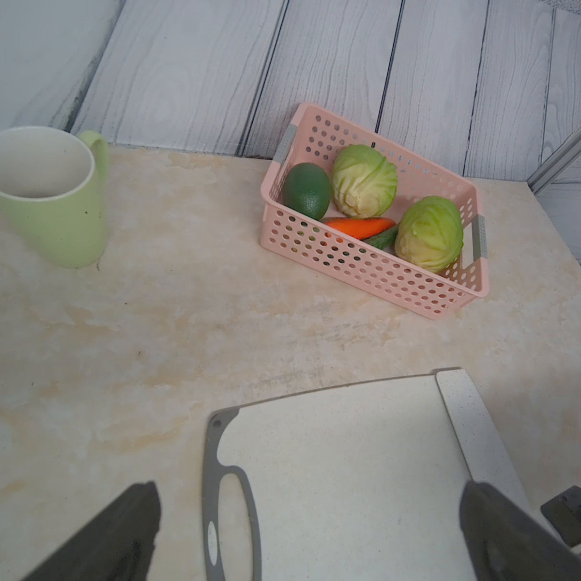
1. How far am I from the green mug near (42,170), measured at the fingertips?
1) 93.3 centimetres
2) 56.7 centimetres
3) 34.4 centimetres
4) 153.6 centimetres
3)
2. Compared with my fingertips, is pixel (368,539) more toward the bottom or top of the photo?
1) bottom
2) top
1)
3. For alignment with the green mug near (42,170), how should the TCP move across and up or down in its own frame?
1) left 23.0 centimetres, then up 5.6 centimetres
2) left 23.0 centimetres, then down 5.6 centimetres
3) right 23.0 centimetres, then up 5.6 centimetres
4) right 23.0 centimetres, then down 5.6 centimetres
1)
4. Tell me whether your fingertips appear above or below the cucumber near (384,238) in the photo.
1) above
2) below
2)
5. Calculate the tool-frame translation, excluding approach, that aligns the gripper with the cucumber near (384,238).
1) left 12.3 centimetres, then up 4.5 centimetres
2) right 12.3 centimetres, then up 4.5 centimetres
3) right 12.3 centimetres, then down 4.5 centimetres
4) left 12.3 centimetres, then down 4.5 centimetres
3)
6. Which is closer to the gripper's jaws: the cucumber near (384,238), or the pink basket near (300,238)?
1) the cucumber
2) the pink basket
2)
